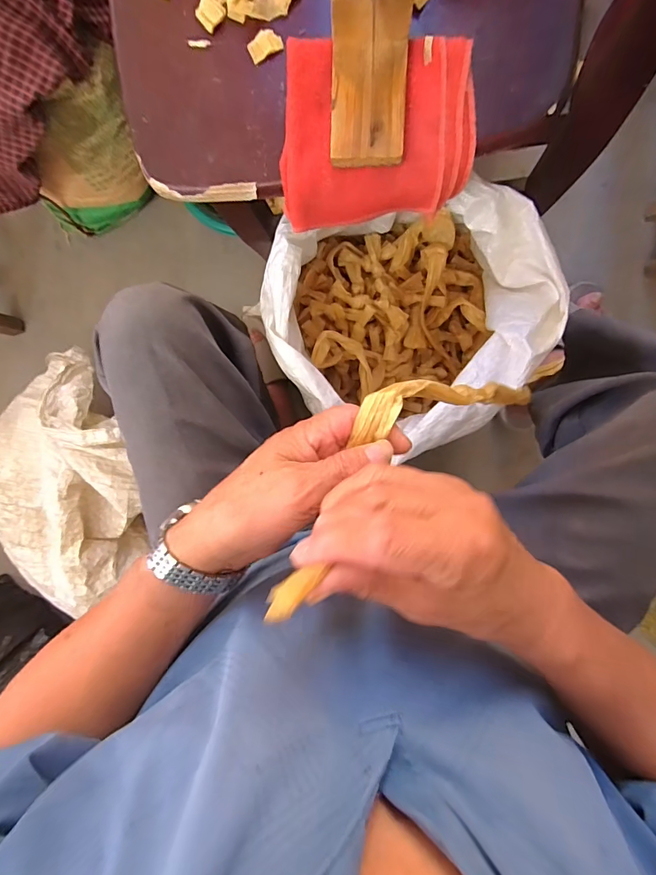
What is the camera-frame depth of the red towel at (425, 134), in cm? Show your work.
Opposite edges: (285, 134), (476, 134)
True size parallel to the image plane ≈ 16.8 cm
Size in the image = 476 - 285 = 191 px
Focal length ≈ 420 px
Depth = focal length * true size / size in the image = 420 * 16.8 / 191 = 36.9 cm
